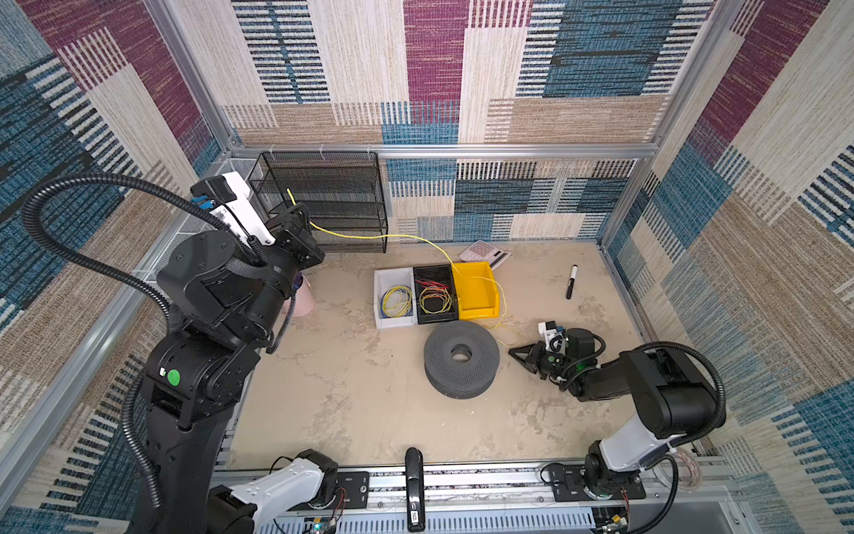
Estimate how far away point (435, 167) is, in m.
1.051
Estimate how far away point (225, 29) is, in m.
0.749
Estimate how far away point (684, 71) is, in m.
0.845
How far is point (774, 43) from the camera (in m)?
0.652
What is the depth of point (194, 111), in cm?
83.4
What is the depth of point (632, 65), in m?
0.832
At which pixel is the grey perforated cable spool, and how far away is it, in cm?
(474, 375), 84.9 cm
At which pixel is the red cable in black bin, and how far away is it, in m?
(431, 283), 1.014 m
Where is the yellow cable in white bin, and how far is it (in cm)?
(397, 300), 101.8 cm
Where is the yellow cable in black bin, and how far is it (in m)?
(447, 300), 1.033 m
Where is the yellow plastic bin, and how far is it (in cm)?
(474, 302), 107.8 cm
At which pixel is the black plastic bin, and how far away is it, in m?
(434, 286), 1.016 m
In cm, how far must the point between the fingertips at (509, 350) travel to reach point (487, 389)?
12.2
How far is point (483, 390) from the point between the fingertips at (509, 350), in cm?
13.1
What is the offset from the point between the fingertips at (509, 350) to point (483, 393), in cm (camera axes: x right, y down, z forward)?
-7.9, 10.3, -4.3
